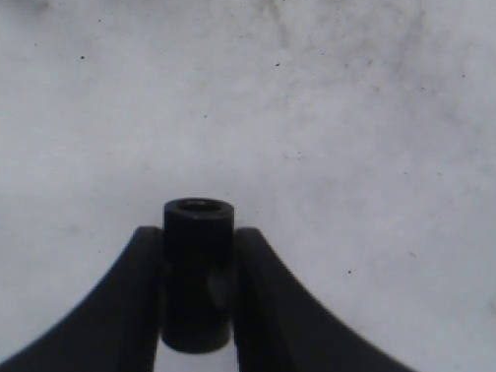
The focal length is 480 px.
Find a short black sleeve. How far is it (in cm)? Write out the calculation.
Pixel: (198, 279)
Endpoints: (198, 353), (199, 198)
Apparent span = sqrt((199 - 198)^2 + (353 - 198)^2) = 155 px
Physical span: about 3.5 cm
Depth = focal length * physical span / apparent span = 480 * 3.5 / 155 = 10.8 cm
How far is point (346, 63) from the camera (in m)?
0.285
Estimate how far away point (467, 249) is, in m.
0.292
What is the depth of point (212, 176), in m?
0.270
